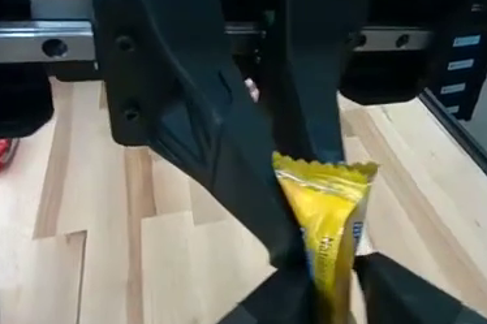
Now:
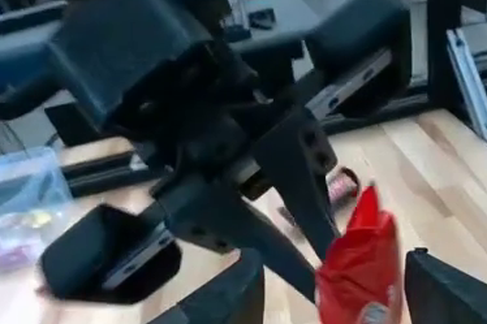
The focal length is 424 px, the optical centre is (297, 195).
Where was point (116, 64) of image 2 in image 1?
moved
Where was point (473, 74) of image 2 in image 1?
hidden
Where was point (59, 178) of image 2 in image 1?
out of view
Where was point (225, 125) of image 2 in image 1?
moved
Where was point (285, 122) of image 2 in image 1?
moved
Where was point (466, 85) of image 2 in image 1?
hidden
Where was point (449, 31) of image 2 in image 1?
out of view
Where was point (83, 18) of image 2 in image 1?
moved
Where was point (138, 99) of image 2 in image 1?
moved
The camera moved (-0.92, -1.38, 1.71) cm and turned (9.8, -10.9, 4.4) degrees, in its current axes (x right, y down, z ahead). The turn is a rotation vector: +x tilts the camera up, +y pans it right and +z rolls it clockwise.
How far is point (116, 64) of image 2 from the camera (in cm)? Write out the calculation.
Match in image 1: it moved, so can't triangulate
Depth by eye ≈ 13.1 cm
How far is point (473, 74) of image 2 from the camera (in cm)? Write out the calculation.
Match in image 1: hidden, so can't triangulate
Depth by eye ≈ 52.8 cm
